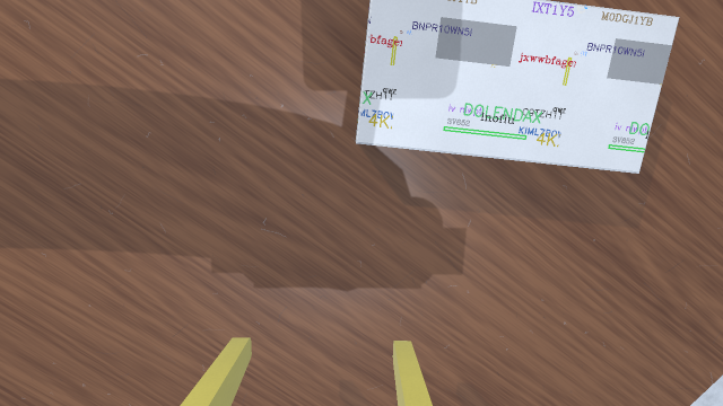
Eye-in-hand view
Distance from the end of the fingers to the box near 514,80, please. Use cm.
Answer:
13.3 cm in a straight line.
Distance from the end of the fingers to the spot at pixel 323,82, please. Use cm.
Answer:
11.9 cm in a straight line.
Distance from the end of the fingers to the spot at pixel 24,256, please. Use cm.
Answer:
16.7 cm in a straight line.
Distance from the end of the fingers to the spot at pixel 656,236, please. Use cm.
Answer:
18.4 cm in a straight line.
